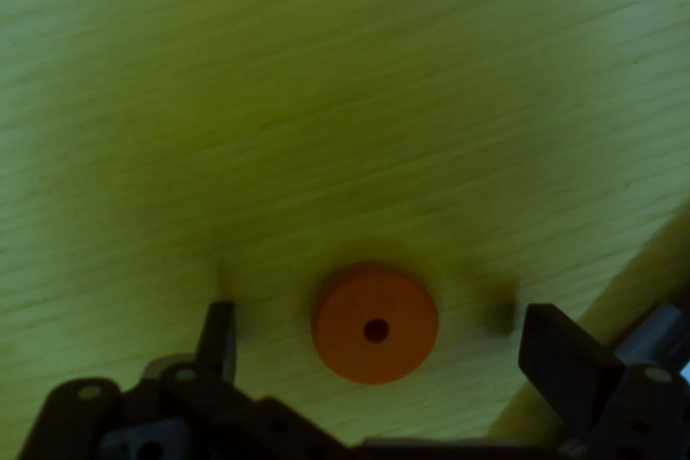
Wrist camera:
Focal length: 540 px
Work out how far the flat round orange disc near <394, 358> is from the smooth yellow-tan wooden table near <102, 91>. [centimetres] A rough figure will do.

That's roughly 11 cm.

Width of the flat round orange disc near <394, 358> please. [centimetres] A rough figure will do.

Probably around 4 cm.

